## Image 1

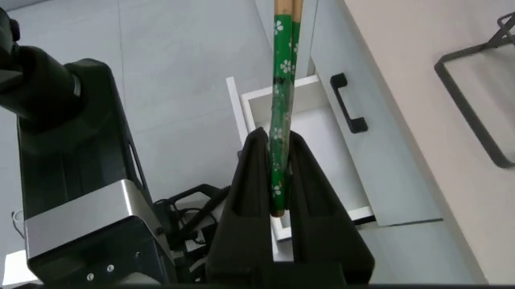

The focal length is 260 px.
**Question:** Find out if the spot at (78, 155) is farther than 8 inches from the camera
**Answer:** Yes.

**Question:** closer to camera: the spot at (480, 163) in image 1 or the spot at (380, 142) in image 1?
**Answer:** spot at (480, 163) in image 1

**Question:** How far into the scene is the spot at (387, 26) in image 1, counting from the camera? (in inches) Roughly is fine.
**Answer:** 11

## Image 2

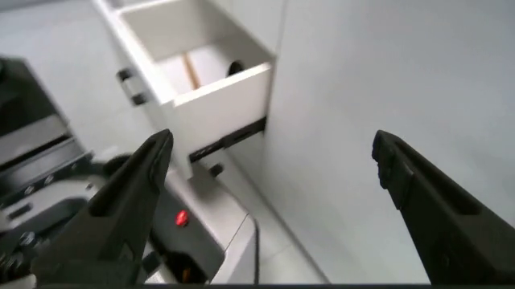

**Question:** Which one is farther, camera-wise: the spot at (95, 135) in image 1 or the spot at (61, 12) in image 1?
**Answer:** spot at (61, 12) in image 1

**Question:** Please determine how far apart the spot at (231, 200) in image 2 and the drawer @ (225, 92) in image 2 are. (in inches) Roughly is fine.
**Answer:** 11

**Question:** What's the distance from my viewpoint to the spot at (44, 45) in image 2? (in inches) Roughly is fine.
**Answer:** 53

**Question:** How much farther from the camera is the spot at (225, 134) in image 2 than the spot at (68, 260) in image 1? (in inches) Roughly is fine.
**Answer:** 9

